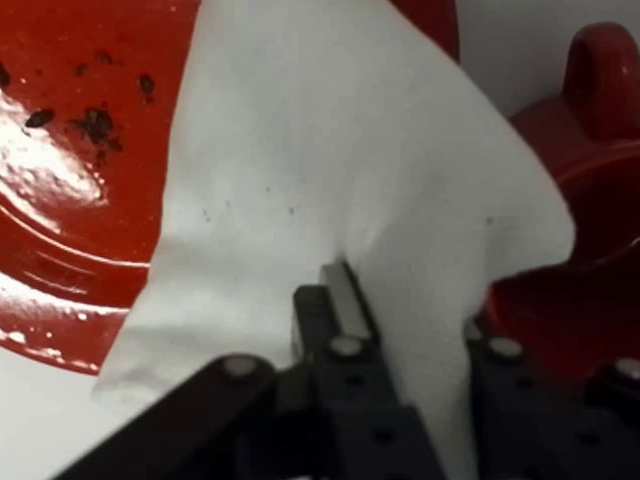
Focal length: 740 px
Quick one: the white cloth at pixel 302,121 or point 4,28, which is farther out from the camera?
Farther: point 4,28
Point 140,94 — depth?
Somewhere near 29 cm.
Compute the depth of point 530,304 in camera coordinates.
30 cm or so.
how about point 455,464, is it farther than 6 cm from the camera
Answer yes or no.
yes
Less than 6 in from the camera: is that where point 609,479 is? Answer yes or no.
yes
